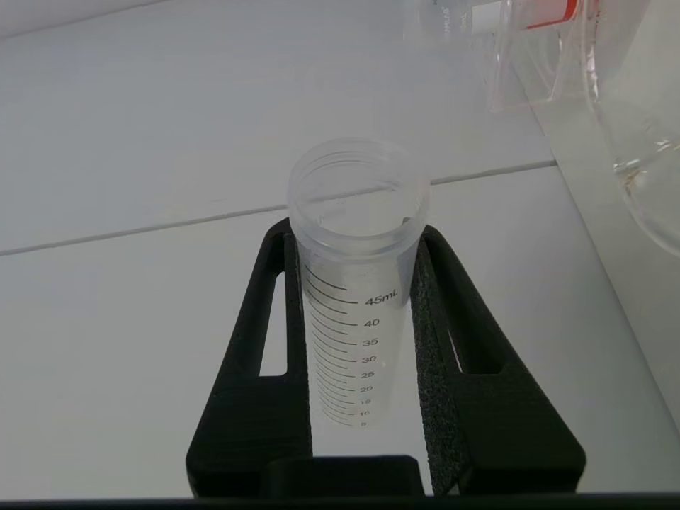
- Estimate how far pixel column 603, row 414 lies from pixel column 77, row 281 in the physical scene.
- Around 16.9 inches.
- From the camera's point of view, is pixel column 178, row 128 more than 40 inches away? Yes or no?
- No.
- How much more remote from the camera is pixel column 428, row 87 than pixel column 603, row 414?
- Around 6.0 inches.
- Pixel column 551, row 315 further away than pixel column 77, row 281? Yes or no?
- No.
- How far apart are pixel column 428, row 87 and pixel column 551, row 315 in real space, point to point?
- Around 9.7 inches.
